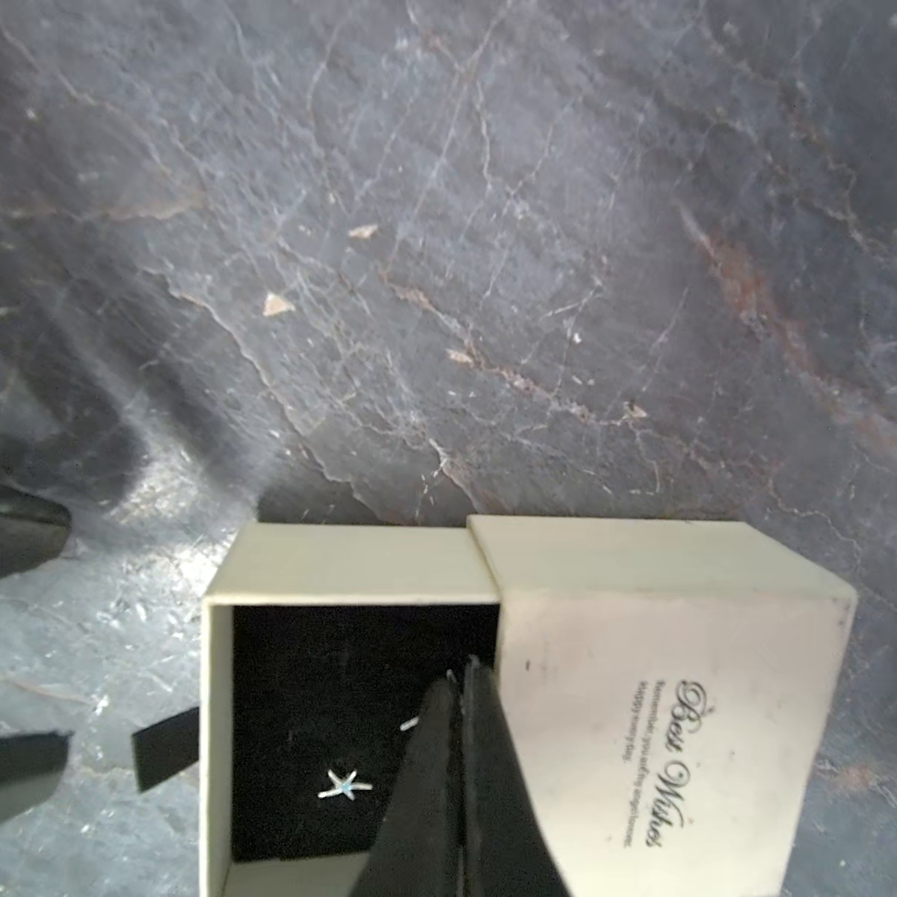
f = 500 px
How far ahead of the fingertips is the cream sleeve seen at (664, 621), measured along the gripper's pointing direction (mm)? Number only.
11

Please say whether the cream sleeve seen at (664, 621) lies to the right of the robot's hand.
Yes.

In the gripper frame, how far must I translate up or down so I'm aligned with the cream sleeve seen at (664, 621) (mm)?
13 up

